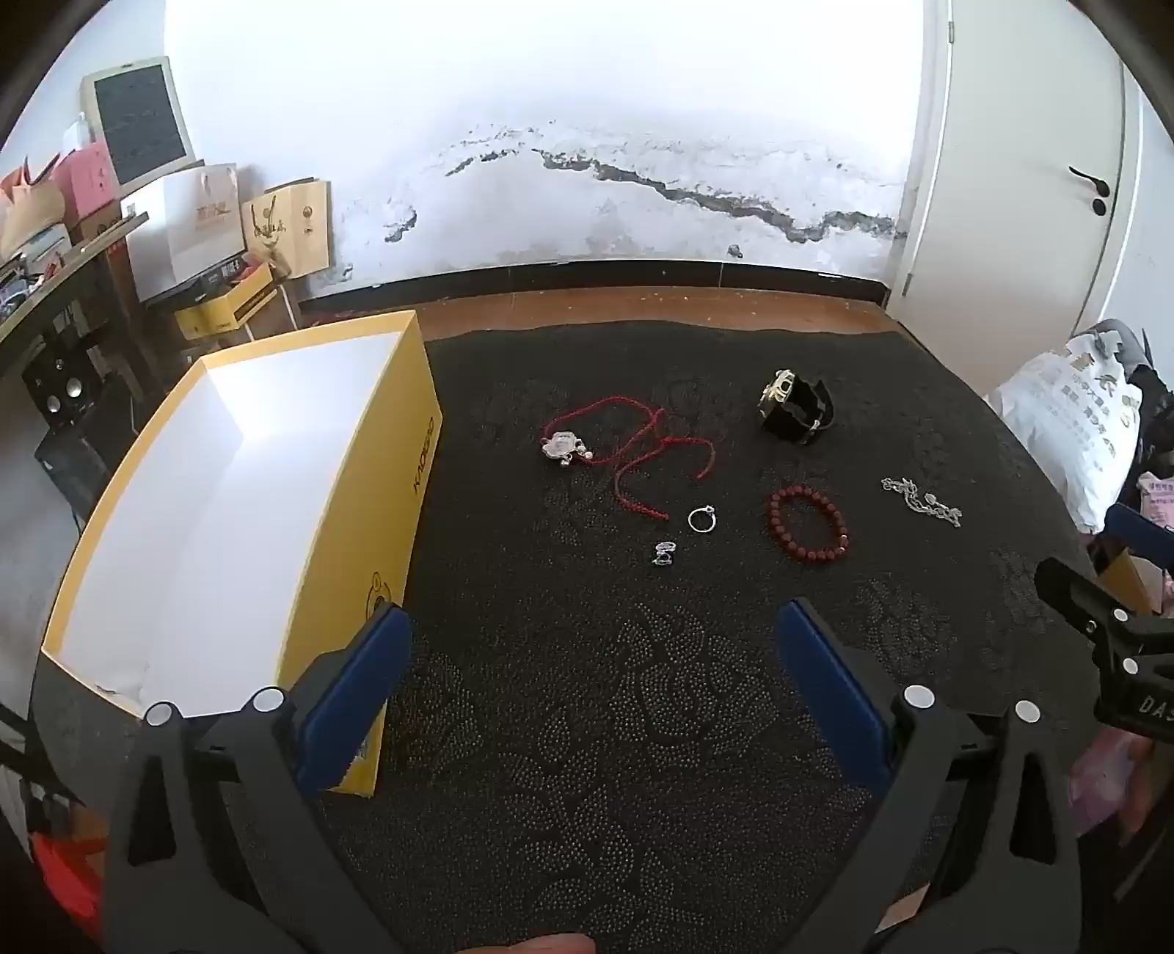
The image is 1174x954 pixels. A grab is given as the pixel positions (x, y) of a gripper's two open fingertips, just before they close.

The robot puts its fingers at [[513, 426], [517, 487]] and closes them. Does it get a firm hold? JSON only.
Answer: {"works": false, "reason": "misses"}

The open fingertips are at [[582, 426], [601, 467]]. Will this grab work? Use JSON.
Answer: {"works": false, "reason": "slips"}

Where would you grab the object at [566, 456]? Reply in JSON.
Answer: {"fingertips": [[555, 424], [573, 481]]}

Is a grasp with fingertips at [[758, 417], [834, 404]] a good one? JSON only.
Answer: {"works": true}

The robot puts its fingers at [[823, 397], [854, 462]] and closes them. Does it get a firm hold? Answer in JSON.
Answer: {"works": false, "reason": "slips"}

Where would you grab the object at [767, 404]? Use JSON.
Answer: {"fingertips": [[761, 388], [835, 438]]}

